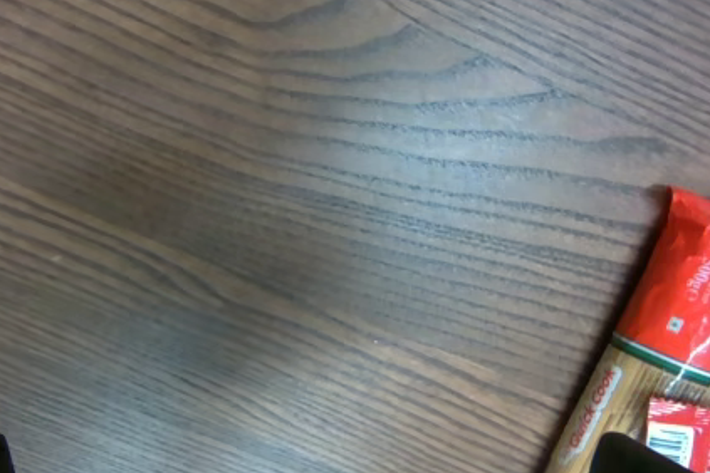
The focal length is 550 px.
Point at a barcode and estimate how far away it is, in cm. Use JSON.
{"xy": [668, 436], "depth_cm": 21.3}
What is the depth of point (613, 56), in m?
0.218
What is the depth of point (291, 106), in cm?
22.3
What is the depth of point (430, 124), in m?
0.225
